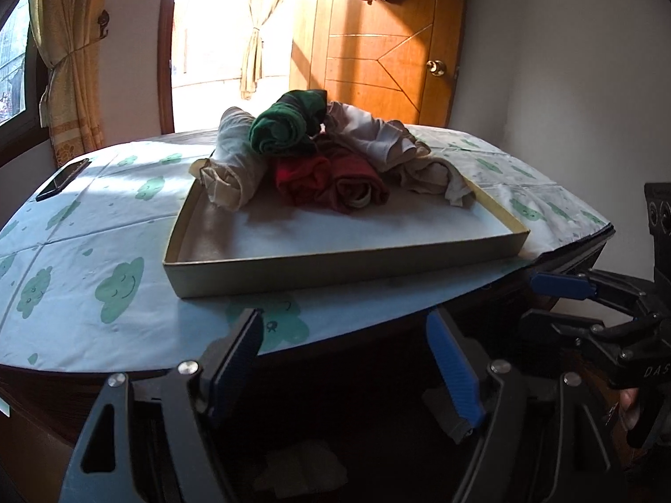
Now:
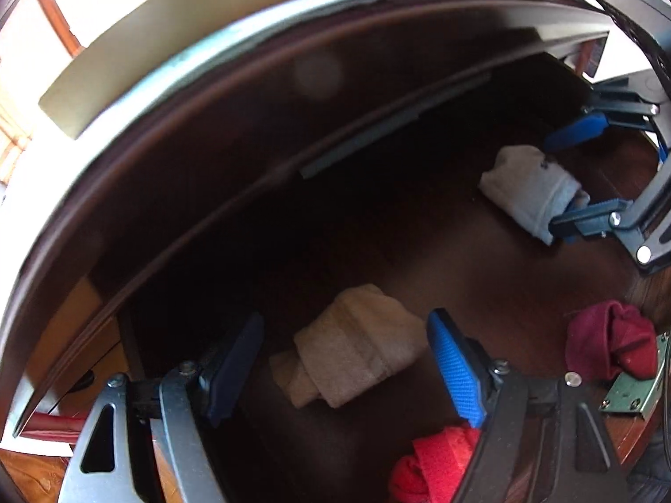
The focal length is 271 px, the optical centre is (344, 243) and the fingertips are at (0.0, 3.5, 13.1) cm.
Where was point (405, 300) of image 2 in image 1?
[342, 455]
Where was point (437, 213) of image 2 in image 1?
[387, 410]
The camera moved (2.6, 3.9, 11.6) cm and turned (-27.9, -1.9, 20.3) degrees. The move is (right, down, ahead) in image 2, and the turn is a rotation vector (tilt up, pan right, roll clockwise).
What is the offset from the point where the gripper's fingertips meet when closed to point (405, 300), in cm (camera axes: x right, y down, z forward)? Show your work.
Match in image 1: (342, 455)
Lens distortion: too large to triangulate
Depth: about 16.6 cm
Right of the camera: about 3.9 cm
Down from the camera: about 3.6 cm
Offset = (right, down, depth) - fingertips = (3.9, 3.6, 16.6) - (0.0, 3.5, 13.1) = (3.9, 0.1, 3.5) cm
Between the fingers? no
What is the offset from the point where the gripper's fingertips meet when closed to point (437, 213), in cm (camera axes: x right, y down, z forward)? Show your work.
Match in image 1: (387, 410)
Lens distortion: too large to triangulate
Depth: about 19.2 cm
Right of the camera: about 6.9 cm
Down from the camera: about -2.2 cm
Offset = (right, down, depth) - fingertips = (6.9, -2.2, 19.2) - (0.0, 3.5, 13.1) = (6.9, -5.7, 6.1) cm
Between the fingers? no
